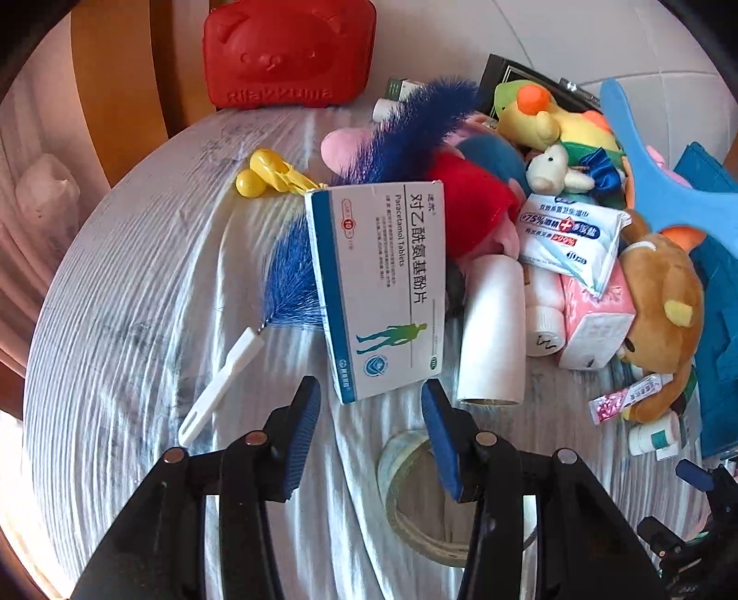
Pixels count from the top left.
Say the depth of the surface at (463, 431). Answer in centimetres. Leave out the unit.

8.1

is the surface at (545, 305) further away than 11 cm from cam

Yes

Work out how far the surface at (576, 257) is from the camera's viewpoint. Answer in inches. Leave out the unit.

5.7

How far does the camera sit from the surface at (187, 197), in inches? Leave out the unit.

9.6

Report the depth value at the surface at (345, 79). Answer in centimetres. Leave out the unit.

33.8

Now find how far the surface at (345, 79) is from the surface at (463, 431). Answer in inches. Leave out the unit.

19.2

